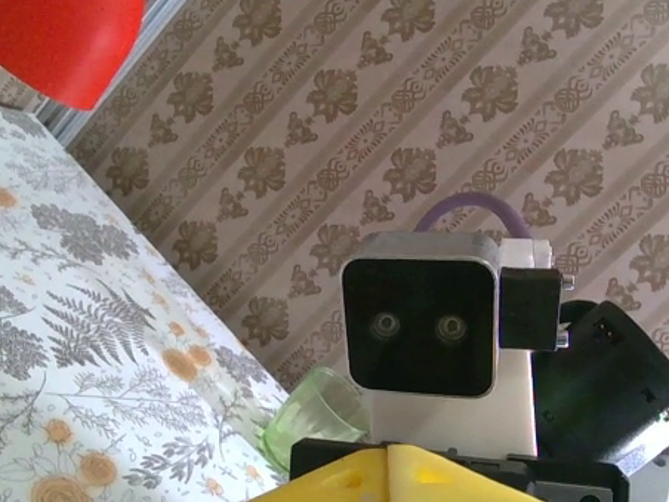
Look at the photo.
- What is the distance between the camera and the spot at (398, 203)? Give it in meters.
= 0.719
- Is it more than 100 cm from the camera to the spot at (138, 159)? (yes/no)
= No
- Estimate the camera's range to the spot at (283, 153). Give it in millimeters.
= 755
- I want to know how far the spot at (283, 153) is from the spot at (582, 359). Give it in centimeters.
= 58.1
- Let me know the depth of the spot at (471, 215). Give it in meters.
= 0.699
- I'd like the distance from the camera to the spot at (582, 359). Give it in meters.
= 0.224
